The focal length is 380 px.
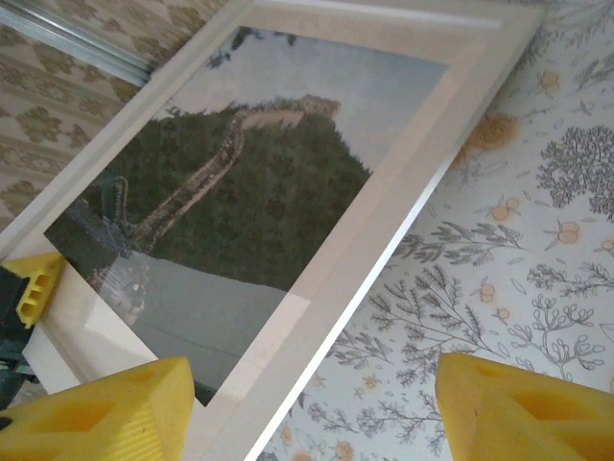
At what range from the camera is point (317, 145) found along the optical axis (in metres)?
0.295

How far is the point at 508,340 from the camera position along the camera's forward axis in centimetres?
27.1

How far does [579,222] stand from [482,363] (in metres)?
0.228

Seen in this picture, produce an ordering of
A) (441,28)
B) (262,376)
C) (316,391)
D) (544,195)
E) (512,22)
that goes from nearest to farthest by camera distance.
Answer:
(262,376) < (544,195) < (512,22) < (441,28) < (316,391)

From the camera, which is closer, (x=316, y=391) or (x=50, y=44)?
(x=316, y=391)

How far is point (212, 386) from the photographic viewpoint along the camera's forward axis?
0.229 m

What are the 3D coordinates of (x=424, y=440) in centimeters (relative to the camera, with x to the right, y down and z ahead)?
(9.2, 16.8, 29.8)

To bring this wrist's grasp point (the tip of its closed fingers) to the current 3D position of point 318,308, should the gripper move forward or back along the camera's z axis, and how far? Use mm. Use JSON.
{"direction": "forward", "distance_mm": 133}

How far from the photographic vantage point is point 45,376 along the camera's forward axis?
10.32 inches

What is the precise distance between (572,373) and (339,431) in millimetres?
203

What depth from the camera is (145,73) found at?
81.3 cm

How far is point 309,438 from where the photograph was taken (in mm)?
369

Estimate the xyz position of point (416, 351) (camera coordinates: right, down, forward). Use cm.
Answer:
(9.0, 10.2, 31.4)

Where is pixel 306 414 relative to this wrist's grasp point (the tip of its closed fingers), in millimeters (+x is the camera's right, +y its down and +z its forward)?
(-5, 150, 283)

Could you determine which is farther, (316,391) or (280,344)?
(316,391)

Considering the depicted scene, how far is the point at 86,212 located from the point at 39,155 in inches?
18.34

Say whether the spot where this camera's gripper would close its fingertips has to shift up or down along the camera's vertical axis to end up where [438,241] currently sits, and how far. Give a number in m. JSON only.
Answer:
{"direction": "up", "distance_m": 0.026}

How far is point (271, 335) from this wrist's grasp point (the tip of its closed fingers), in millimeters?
142

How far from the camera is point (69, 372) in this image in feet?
0.834

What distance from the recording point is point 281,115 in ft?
1.069

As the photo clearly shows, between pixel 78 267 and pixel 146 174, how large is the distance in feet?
0.328

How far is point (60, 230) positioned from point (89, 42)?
568mm

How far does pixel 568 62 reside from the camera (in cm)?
27.6

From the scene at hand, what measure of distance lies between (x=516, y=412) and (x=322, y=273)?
0.581ft

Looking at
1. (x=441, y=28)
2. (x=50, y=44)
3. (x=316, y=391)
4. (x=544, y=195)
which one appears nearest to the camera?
(x=544, y=195)

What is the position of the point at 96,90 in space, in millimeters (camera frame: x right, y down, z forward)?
(-440, -287, 765)
